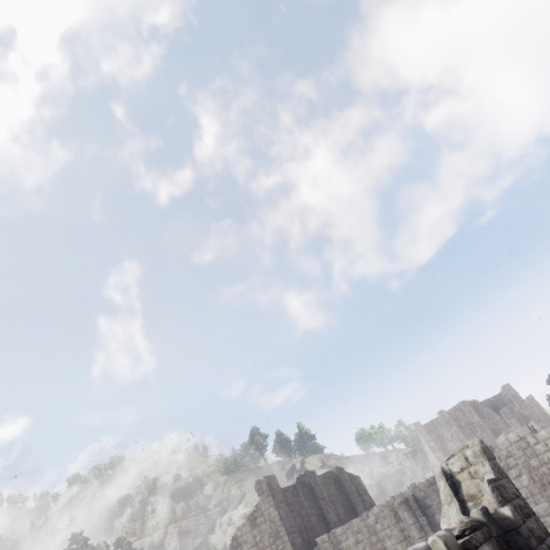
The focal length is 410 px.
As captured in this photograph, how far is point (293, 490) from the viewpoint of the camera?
107 feet

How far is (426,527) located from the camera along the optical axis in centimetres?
2297

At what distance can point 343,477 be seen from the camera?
37528 millimetres

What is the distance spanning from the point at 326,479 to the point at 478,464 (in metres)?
30.6

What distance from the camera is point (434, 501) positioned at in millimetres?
23327

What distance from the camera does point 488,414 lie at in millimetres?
80175

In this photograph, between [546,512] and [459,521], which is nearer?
[459,521]

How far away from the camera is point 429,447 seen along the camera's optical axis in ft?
259

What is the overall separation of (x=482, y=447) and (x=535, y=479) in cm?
1503

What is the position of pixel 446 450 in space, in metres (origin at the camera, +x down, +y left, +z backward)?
(32.03, -29.89, -78.55)

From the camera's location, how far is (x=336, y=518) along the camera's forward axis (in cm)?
3340

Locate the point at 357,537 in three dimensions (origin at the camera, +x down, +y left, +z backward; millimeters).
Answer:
(15917, -4659, -25533)

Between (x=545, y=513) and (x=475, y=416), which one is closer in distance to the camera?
(x=545, y=513)

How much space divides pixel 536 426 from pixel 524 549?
2984 inches

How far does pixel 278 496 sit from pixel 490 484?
85.3 ft

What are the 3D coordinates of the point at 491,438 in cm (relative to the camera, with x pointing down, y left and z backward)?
(2928, -3713, -7777)

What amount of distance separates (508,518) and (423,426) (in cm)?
8033

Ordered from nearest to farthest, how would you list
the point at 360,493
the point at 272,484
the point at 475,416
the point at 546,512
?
the point at 546,512
the point at 272,484
the point at 360,493
the point at 475,416

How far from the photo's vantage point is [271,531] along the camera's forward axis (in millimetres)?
29666

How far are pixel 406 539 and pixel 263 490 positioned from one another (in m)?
10.8

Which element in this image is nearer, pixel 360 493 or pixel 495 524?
pixel 495 524

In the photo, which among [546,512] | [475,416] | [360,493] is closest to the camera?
[546,512]

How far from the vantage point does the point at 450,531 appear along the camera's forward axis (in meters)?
6.57
